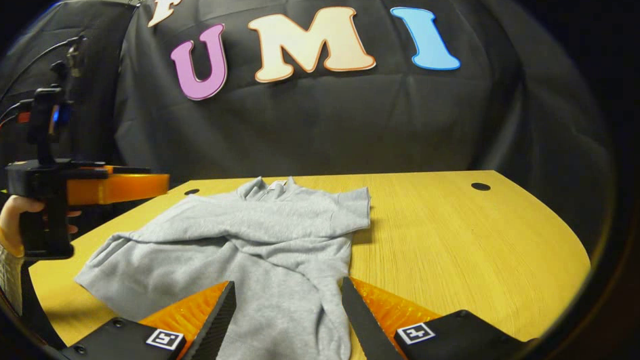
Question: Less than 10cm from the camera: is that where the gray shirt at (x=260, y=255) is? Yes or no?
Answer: No

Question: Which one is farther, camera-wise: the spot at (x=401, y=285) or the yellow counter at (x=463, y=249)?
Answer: The yellow counter at (x=463, y=249)

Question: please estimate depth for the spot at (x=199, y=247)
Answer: About 30.3cm

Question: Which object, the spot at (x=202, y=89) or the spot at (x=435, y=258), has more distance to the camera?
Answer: The spot at (x=202, y=89)

